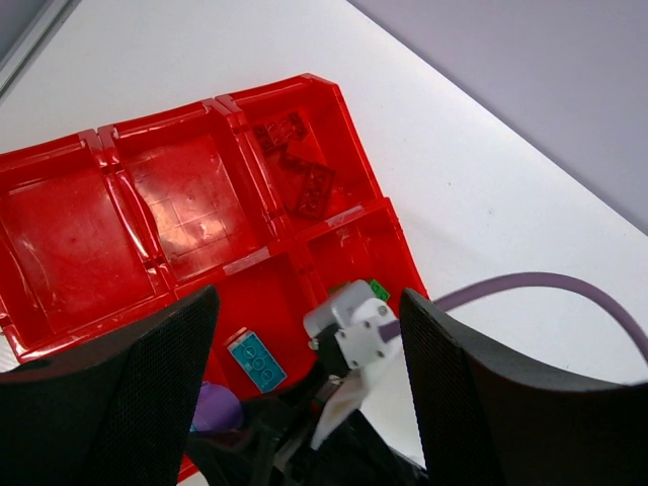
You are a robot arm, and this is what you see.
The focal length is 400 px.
What is the lateral distance, with direction, from the gripper tips to the teal brick at (255, 360)? If it isn't there, say "NOT_FOUND".
Answer:
The side offset from the fingertips to the teal brick at (255, 360) works out to 6.6 cm left.
